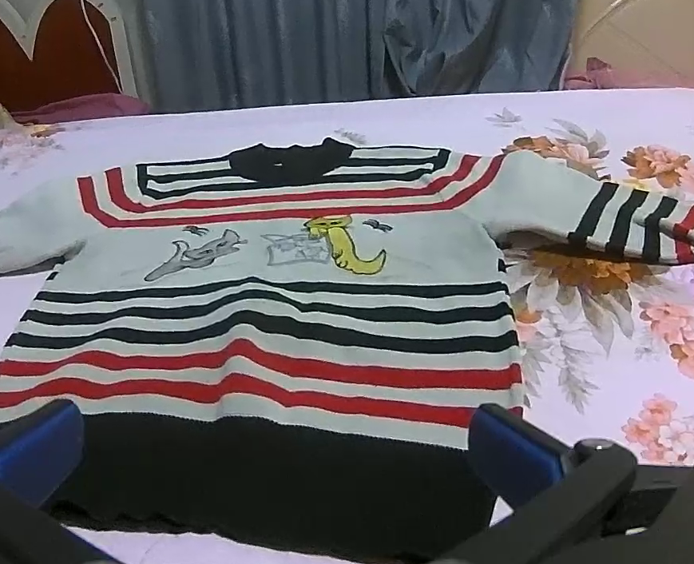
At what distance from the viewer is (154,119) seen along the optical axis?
865mm

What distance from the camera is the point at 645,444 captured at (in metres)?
0.34

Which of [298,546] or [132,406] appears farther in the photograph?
[132,406]

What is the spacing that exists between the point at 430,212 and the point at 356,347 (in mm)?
208

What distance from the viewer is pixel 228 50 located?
1.75 meters

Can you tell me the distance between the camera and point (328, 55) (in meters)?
1.75

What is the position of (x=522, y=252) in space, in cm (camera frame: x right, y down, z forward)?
(16.0, -2.6, 52.4)

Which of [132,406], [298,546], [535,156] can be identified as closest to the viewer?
[298,546]

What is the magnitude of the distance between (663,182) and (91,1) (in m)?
1.79

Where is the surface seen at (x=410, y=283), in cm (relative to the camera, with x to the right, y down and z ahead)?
(5.3, 0.1, 48.9)

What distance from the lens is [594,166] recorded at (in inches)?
25.93

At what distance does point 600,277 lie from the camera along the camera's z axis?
0.49 metres

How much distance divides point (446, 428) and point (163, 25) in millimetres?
1734

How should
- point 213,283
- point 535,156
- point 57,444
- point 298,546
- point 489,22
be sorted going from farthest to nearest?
point 489,22 → point 535,156 → point 213,283 → point 298,546 → point 57,444

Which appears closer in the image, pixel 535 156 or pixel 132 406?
pixel 132 406

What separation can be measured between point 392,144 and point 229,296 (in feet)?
1.19

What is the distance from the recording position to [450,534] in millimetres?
298

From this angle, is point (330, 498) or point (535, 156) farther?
point (535, 156)

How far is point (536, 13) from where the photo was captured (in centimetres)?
155.9

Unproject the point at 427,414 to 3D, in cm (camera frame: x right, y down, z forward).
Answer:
(5.2, 8.4, 37.1)

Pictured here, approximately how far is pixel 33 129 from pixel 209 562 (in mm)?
844

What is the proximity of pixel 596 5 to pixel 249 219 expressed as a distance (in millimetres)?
1570

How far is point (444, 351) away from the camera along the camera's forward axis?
418 millimetres
